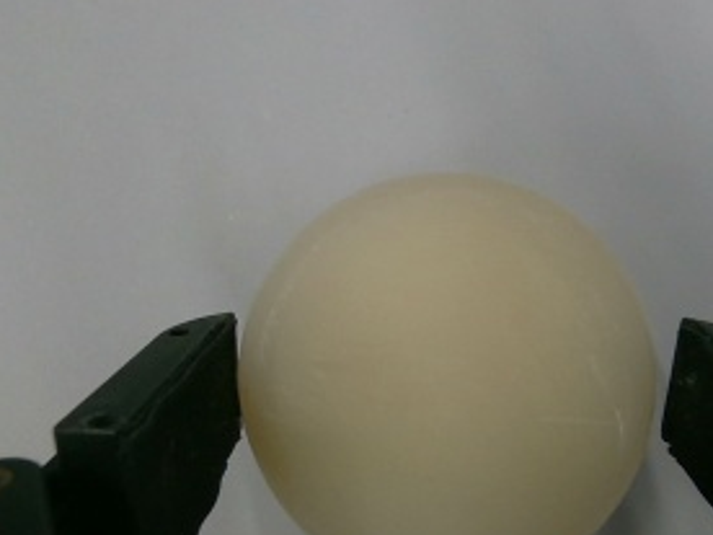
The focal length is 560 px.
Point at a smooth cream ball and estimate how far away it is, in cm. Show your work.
Location: (448, 373)
Endpoints: (241, 383), (654, 383)
Apparent size = 654 − 241 = 413 px
True size ≈ 6.3 cm
Depth = focal length × true size ÷ apparent size = 560 × 6.3 ÷ 413 = 8.5 cm
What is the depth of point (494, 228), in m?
0.088
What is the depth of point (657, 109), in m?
0.122
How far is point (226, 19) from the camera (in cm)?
12.8
